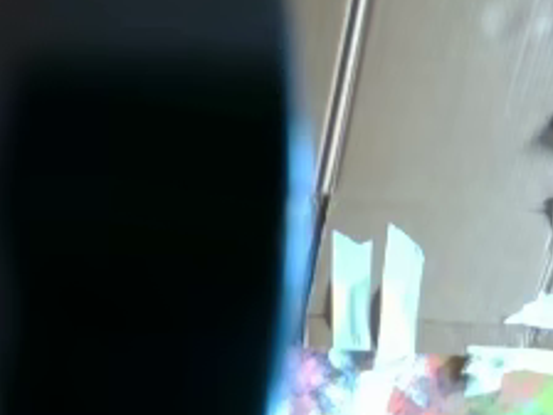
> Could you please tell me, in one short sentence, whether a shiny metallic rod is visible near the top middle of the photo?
Yes, a shiny metallic rod is visible there.
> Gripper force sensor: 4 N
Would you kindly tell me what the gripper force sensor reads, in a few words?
4 N
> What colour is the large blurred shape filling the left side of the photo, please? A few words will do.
Black
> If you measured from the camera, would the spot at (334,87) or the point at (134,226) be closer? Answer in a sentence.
It looks like the point at (134,226) is nearer.
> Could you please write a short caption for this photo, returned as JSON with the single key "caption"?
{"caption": "A blurry close-up with a dark shape in front of a plain surface and a jumble of colours below"}
